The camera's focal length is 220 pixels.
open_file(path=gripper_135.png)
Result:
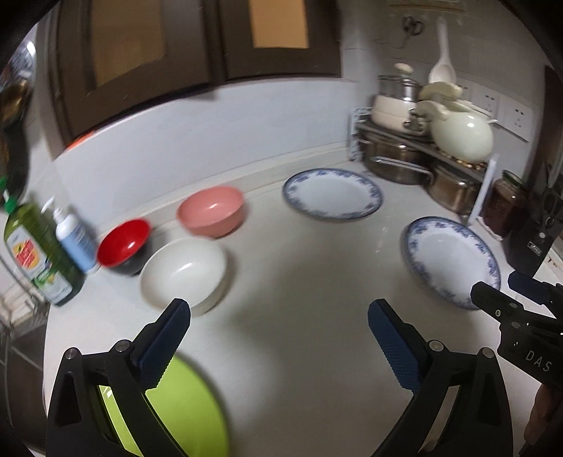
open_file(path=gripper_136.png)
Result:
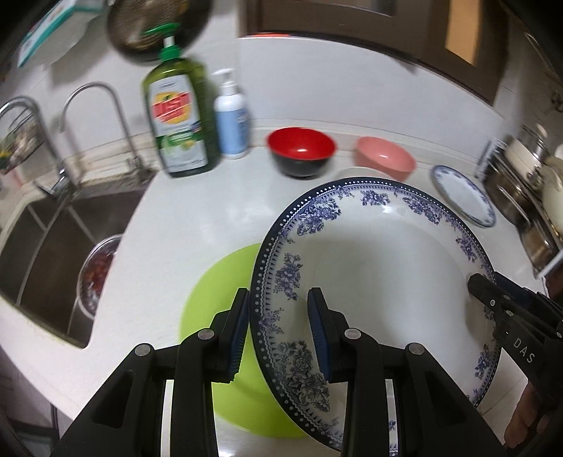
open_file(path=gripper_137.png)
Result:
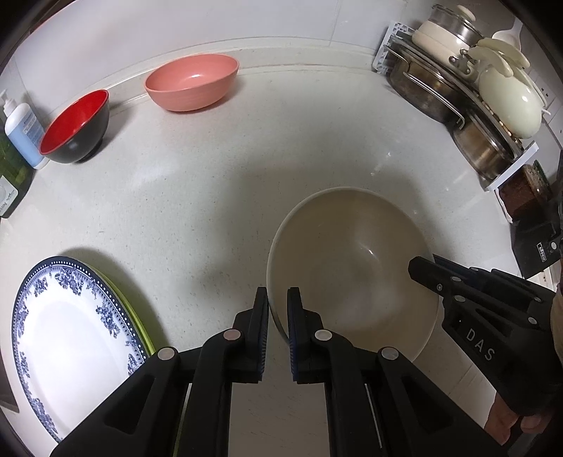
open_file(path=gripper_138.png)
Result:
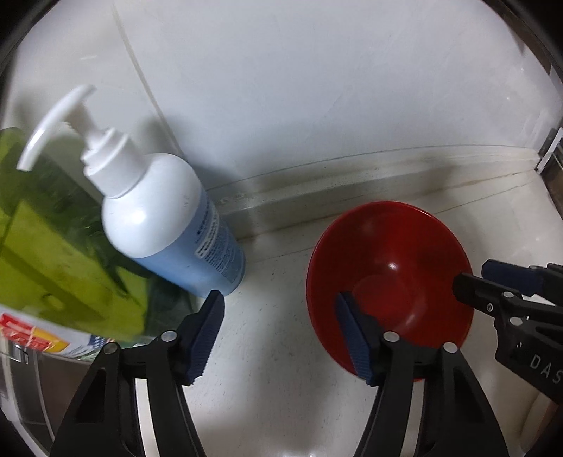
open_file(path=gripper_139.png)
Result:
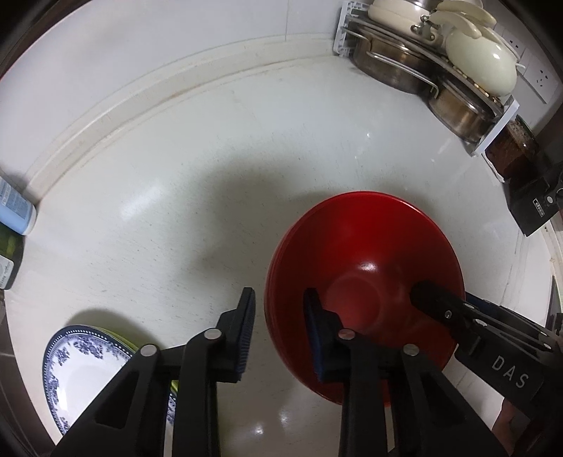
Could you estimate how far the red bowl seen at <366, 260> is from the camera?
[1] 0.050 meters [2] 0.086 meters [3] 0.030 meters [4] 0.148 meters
[4] 0.148 meters
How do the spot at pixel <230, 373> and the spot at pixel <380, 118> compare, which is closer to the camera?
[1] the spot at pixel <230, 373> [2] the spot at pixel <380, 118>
[1] the spot at pixel <230, 373>
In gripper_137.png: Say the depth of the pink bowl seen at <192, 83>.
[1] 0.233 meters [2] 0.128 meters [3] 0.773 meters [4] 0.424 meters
[1] 0.233 meters
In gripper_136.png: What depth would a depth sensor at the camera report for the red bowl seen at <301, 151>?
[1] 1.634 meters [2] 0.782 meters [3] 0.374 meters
[3] 0.374 meters
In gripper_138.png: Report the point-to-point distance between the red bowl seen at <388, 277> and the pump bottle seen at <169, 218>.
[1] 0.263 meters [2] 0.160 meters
[2] 0.160 meters
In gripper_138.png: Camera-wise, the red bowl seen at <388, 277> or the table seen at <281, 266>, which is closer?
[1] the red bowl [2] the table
[1] the red bowl
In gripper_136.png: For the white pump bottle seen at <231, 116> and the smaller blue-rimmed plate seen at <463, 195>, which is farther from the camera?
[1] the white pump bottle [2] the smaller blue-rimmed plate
[2] the smaller blue-rimmed plate
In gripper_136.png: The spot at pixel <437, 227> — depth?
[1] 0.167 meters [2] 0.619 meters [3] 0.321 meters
[1] 0.167 meters
